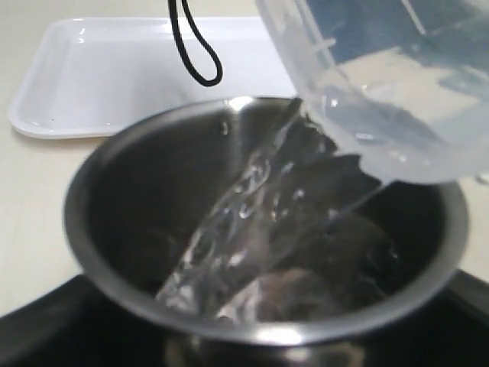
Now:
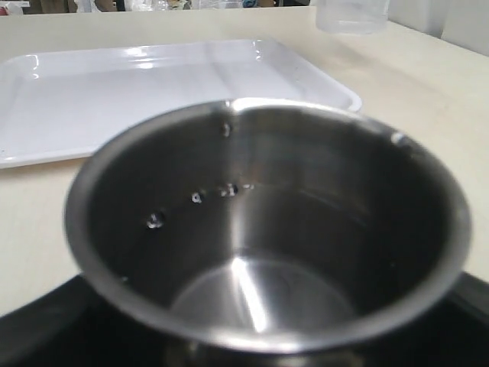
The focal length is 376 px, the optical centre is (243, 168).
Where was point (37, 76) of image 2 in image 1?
[82, 41]
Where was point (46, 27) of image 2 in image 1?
out of view
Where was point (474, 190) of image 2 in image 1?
out of view
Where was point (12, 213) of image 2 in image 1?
[61, 183]
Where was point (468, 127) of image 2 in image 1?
out of view
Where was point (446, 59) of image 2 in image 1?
out of view
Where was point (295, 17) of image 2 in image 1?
out of view
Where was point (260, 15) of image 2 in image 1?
out of view
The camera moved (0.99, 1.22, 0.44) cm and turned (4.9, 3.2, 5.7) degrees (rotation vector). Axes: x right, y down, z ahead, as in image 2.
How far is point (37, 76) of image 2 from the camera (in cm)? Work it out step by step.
Match in image 1: (82, 41)
Lens distortion: small
With the camera's turn undone = (82, 41) rotated by (-4.9, -3.2, -5.7) degrees = (50, 91)
Shift in y = 91 − 76 = 15 px
Pixels from centre = 91 − 168 = -77 px
Depth = (focal length × move down − pixels from centre × move ahead) ÷ shift = (376 × 1.22 − (-77) × 0.44) ÷ 15 = (458.72 − (-33.88)) ÷ 15 = 492.6 ÷ 15 = 32.8 cm
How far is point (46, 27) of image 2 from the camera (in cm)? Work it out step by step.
Match in image 1: out of view, so can't triangulate
Depth ≈ 47.9 cm
